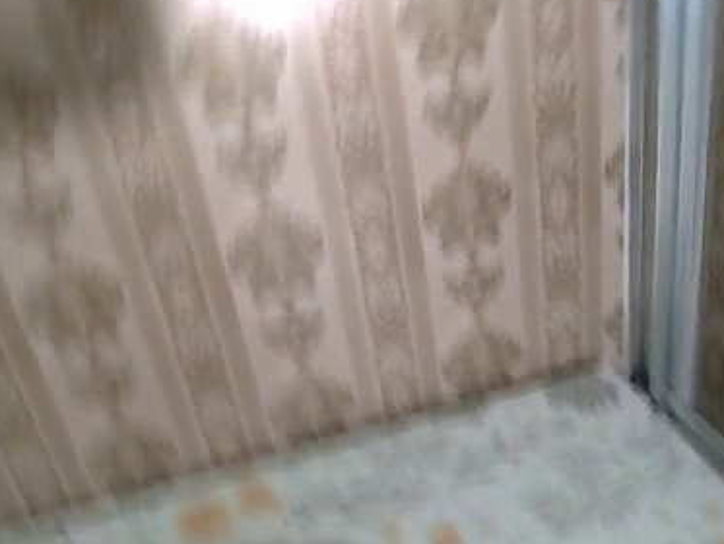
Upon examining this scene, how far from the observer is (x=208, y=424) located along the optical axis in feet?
1.874

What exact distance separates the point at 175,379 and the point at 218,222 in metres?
0.125

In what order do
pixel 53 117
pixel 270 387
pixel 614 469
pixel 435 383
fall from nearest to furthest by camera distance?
1. pixel 53 117
2. pixel 614 469
3. pixel 270 387
4. pixel 435 383

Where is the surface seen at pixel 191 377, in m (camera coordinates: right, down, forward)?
(-0.125, 0.077, 0.550)

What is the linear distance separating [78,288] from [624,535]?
384 millimetres

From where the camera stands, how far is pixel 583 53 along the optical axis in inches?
20.63

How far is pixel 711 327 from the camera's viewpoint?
57.8 cm

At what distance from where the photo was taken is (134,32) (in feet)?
1.457

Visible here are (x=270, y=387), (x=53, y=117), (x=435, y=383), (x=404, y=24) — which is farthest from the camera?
(x=435, y=383)

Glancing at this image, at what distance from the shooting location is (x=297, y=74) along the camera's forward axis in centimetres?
48.0

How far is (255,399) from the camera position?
1.878ft

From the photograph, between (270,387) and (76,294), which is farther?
(270,387)

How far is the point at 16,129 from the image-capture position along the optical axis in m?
0.449

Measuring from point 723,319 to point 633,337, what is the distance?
0.260ft

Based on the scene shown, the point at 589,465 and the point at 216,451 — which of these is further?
the point at 216,451

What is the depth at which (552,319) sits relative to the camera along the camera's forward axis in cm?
61.3

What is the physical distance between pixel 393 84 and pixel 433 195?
0.281 feet

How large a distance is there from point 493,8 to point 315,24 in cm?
11.8

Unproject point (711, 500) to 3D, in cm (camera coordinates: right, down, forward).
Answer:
(22.2, 14.5, 48.3)

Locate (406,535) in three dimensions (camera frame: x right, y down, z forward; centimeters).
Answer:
(2.9, 17.3, 49.7)

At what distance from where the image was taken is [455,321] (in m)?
0.590

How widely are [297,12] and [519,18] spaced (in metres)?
0.147

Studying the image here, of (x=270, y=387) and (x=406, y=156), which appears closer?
(x=406, y=156)
